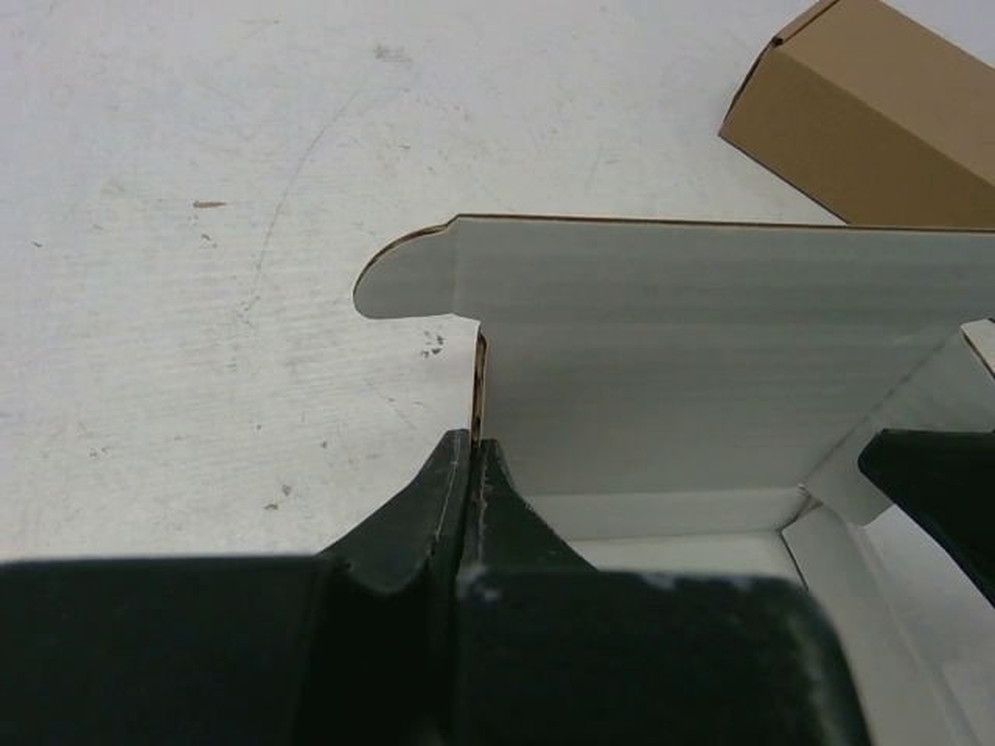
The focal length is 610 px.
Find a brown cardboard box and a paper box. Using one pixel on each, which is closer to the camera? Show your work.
Brown cardboard box: pixel (865, 109), depth: about 27.1 cm
Paper box: pixel (689, 381), depth: about 14.8 cm
Comparison: 14.8 < 27.1
Closer: paper box
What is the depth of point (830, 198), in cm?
30.2
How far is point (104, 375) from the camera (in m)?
0.208
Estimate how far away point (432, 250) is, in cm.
11.1
